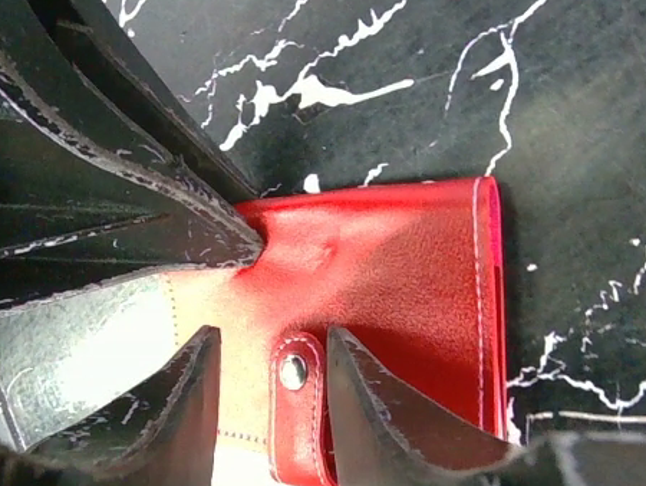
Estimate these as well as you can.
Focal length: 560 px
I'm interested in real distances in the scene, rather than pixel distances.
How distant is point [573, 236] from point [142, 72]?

10.6cm

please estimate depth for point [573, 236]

13.2cm

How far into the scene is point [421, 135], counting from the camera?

14.8cm

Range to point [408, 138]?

15.0cm

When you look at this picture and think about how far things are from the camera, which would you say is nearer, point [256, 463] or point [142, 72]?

point [142, 72]

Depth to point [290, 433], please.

15.1cm

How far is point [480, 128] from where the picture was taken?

14.1cm

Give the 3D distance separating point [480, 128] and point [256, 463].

12.4cm

